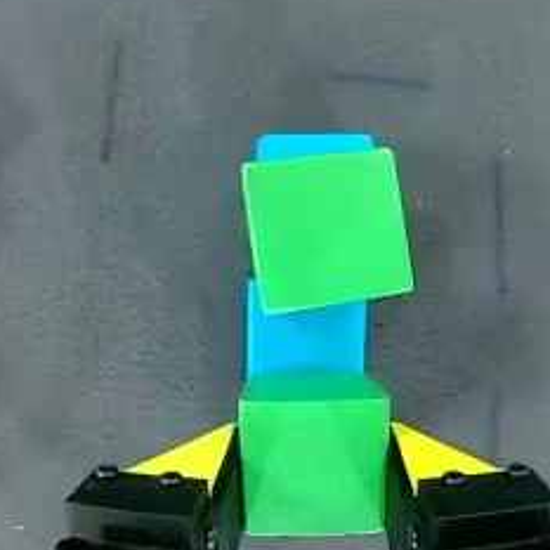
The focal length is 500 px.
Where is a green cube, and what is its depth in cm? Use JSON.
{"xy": [329, 244], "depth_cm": 9.5}
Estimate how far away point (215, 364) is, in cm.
14.6
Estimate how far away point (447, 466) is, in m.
0.09
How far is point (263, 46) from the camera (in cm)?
15.4
